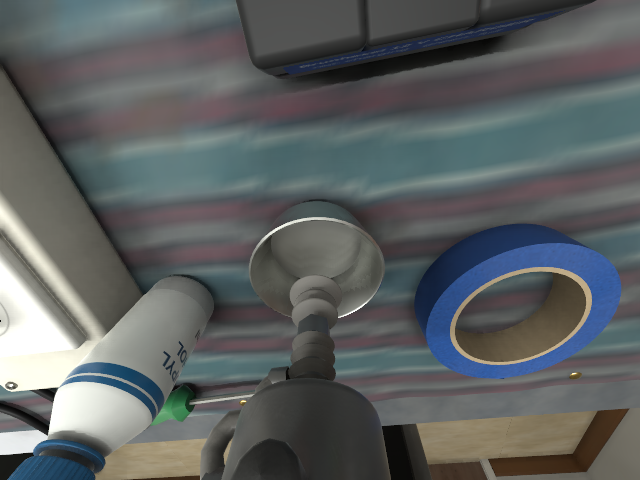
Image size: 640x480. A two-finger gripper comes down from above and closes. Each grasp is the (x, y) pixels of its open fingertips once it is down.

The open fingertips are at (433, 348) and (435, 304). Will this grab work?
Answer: No

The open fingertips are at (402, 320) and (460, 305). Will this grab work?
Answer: Yes

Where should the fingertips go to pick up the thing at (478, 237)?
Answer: [[534, 279], [603, 239]]

